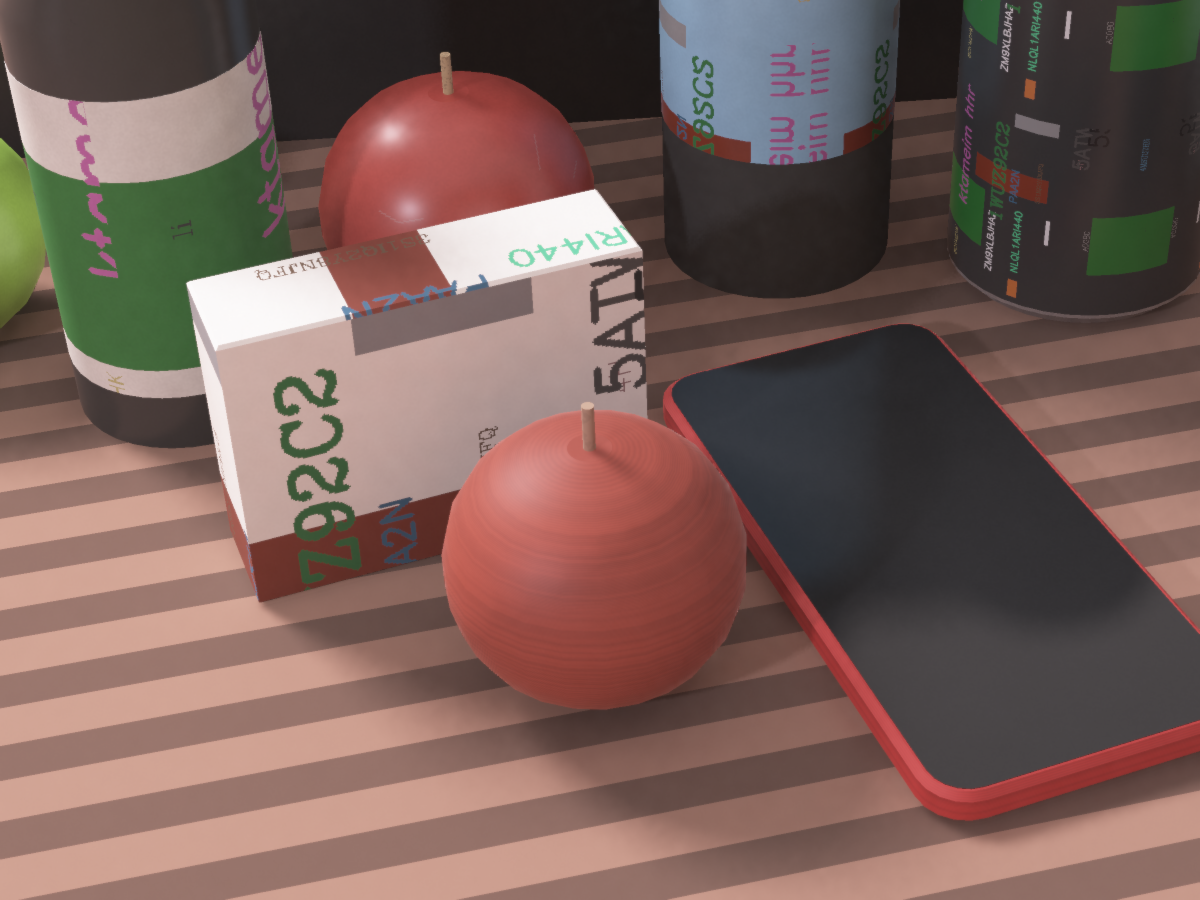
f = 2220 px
Q1. Please estimate how far the phone at (946, 571) lies from the box at (406, 377).
A1. 12.2cm

Q2. I want to know how far the box at (406, 377) is from the camera.
A2. 46.5cm

Q3. Which has the larger distance to the camera, point (544, 382) or point (811, 179)?
A3. point (811, 179)

Q4. How far does the camera sit from point (990, 216)?
A4. 55.2cm

Q5. Order point (11, 134) and point (244, 303) by distance to the camera: which is closest?
A5. point (244, 303)

Q6. What's the range from the camera to the phone at (946, 571)?
A6. 47.4cm

